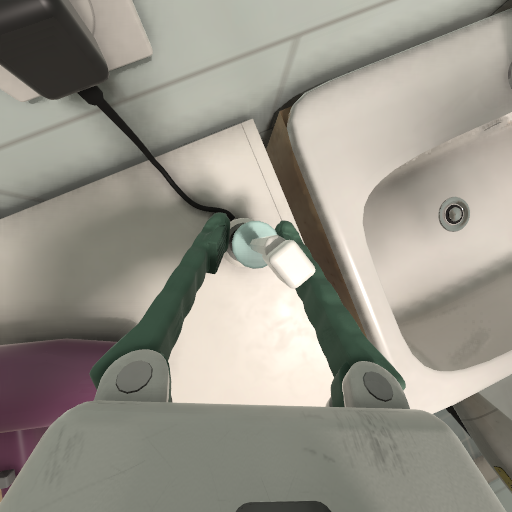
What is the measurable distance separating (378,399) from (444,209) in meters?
0.495

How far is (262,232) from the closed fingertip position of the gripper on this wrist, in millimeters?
48

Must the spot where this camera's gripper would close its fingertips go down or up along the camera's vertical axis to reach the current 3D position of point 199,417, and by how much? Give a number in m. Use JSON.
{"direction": "down", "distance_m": 0.052}

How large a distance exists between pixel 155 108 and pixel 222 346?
0.845 feet

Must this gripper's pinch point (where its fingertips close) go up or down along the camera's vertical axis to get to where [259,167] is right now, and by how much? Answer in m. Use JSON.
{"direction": "up", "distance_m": 0.090}

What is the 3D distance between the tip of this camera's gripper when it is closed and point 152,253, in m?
0.142

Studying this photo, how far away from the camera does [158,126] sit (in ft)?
0.699

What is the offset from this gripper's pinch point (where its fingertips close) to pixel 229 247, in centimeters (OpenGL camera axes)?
(-2.4, -0.7, -5.8)

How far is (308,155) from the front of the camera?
247mm

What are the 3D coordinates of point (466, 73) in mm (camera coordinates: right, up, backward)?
(251, 218, -260)

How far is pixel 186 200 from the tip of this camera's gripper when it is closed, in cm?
11.4

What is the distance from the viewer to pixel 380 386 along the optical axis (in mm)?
71

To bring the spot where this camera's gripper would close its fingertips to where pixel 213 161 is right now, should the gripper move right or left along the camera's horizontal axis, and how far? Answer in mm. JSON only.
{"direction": "left", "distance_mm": 46}

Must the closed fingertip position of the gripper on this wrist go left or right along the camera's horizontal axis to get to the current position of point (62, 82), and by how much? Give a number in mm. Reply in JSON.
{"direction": "left", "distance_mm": 86}

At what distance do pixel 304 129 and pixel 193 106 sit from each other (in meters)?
0.120

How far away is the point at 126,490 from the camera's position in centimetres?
3.8

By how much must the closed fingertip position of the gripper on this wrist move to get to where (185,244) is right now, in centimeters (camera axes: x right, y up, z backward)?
(-8.0, -0.2, -8.2)

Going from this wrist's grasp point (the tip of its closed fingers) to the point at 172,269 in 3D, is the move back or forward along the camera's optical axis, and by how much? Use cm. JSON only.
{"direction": "forward", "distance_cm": 8.3}

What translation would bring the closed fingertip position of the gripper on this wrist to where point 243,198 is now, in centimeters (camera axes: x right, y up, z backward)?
(-1.1, 5.3, -8.6)

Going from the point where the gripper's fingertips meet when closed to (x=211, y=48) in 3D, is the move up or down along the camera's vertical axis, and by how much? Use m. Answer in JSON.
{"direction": "up", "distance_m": 0.132}
